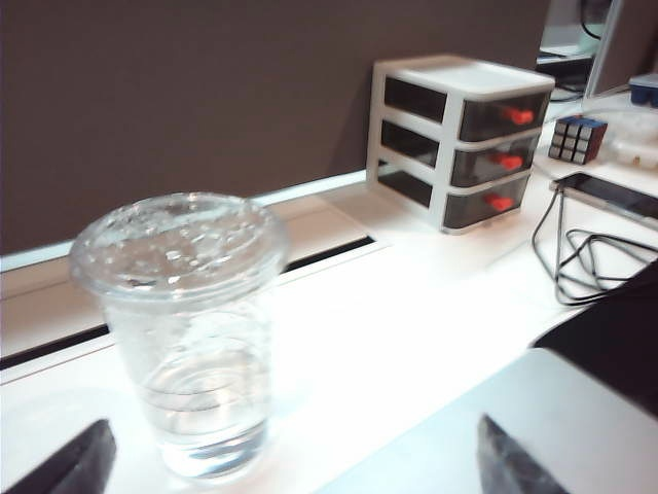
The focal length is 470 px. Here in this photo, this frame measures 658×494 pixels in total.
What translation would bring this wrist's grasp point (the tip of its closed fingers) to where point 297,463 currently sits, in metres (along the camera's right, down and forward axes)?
(-0.014, 0.089, 0.182)

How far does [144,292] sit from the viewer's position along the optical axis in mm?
184

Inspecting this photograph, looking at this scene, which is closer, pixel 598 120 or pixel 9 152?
pixel 9 152

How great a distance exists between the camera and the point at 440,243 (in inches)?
20.15

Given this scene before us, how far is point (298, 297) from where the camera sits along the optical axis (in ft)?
1.370

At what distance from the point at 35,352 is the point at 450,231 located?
408 mm

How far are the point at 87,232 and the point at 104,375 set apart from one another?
160 millimetres

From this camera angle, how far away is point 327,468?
0.901 ft

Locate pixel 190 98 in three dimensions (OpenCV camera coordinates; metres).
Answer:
(-0.142, -0.145, 0.452)

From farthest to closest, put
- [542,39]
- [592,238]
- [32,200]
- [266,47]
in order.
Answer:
[542,39] → [592,238] → [266,47] → [32,200]

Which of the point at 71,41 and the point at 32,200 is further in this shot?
the point at 32,200

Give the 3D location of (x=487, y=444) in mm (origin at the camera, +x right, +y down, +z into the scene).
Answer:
(29, 38, 90)

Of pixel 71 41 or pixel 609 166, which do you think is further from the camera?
pixel 609 166

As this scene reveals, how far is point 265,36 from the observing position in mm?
464

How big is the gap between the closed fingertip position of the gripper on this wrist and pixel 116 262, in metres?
0.135

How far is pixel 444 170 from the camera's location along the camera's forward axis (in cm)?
50.4

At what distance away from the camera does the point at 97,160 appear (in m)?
0.431

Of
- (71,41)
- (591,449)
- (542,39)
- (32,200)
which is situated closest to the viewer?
(591,449)

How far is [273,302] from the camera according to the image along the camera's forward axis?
0.412 m

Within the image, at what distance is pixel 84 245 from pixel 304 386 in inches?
7.10

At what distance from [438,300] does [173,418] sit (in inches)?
10.16

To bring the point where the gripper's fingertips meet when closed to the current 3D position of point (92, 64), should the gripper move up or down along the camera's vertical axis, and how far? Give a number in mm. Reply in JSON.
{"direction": "up", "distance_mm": 191}

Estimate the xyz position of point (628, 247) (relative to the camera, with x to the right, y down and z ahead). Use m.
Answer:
(0.317, -0.001, 0.512)

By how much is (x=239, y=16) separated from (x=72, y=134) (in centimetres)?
18.4

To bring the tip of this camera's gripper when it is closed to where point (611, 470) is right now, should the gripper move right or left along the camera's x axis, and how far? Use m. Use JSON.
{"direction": "right", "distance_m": 0.159}

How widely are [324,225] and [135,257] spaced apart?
344 millimetres

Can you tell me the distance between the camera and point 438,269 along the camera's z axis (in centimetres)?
46.5
